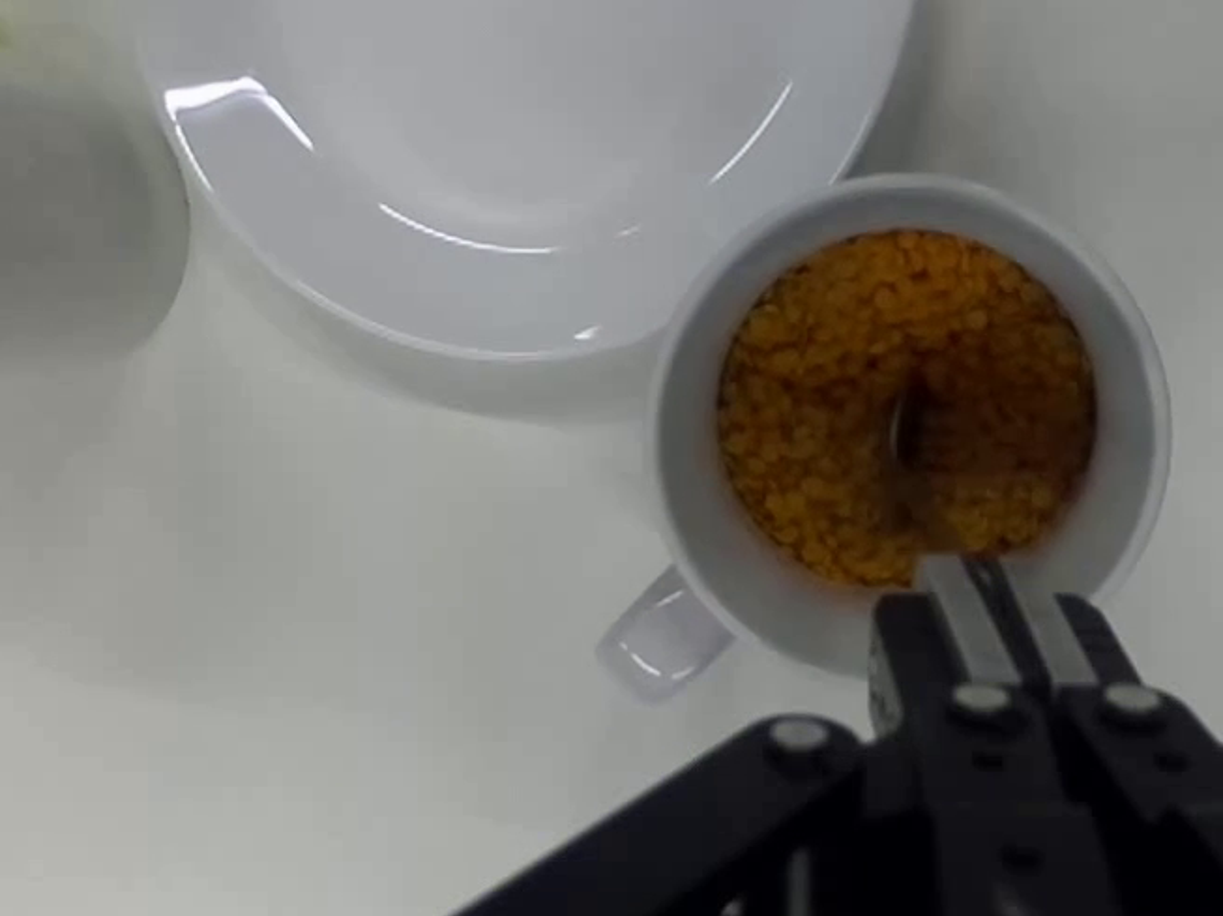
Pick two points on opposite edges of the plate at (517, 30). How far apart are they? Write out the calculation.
Physical size ≈ 18.3 cm
Opposite edges: (154, 87), (886, 87)
Apparent size = 886 - 154 = 732 px
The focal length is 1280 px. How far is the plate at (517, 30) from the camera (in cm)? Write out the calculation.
Depth = focal length × physical size / apparent size = 1280 × 18.3 / 732 = 32.0 cm
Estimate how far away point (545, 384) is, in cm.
32.1
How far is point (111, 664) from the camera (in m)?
0.355
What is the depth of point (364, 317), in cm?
31.8
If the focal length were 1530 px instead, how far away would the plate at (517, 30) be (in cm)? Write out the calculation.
Depth = focal length × physical size / apparent size = 1530 × 18.3 / 732 = 38.2 cm
